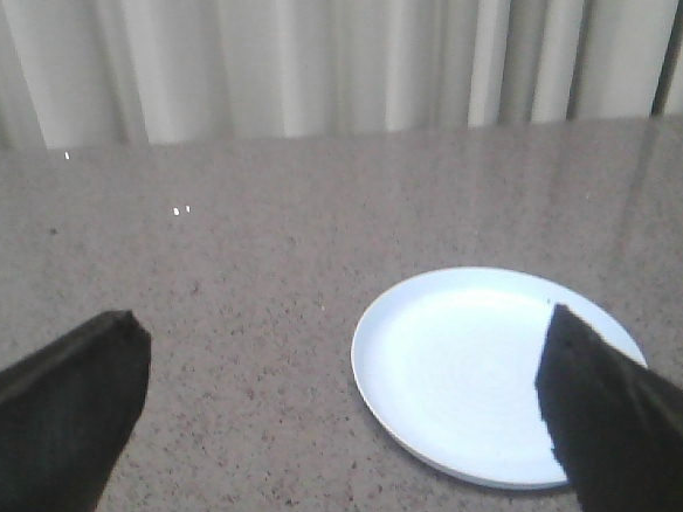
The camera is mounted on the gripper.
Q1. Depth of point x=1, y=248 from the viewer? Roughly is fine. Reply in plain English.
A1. From where the picture was taken, point x=1, y=248 is about 54 centimeters away.

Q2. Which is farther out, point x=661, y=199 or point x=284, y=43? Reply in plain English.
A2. In terms of distance to the camera, between point x=661, y=199 and point x=284, y=43 the larger belongs to point x=284, y=43.

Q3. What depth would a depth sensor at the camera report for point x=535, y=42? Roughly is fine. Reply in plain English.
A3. Looking through the camera, point x=535, y=42 is about 70 centimeters away.

